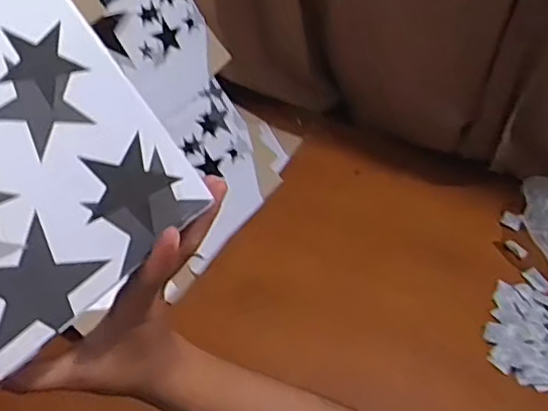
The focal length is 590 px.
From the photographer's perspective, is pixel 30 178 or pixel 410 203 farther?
pixel 410 203

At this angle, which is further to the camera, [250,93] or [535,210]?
[250,93]

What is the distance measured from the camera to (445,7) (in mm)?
841

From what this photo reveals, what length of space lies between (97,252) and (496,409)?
63.0 cm

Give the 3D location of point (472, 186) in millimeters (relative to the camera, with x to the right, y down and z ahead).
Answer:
(333, -33, 1012)

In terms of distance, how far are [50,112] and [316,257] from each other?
2.072 feet

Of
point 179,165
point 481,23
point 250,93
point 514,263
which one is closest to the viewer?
point 179,165

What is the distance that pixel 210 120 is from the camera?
3.126 ft

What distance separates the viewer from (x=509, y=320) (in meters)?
0.828

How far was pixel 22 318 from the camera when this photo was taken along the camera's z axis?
0.280m

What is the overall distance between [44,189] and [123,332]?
4.14 inches

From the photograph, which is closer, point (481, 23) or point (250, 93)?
point (481, 23)

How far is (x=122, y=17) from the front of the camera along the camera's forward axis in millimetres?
839

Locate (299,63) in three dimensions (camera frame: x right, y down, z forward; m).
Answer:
(0.044, -0.252, 1.035)

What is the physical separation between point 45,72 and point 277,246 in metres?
0.621

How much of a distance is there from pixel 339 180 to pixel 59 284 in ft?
2.439

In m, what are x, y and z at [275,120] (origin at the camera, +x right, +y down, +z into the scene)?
(0.001, -0.160, 1.107)

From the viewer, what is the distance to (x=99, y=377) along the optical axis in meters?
0.348

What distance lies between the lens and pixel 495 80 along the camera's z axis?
870 mm

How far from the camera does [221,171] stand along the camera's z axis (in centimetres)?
95.1

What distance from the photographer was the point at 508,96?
2.867 feet

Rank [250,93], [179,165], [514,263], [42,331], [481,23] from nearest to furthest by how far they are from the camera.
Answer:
[42,331], [179,165], [481,23], [514,263], [250,93]

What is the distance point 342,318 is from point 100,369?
0.535 metres
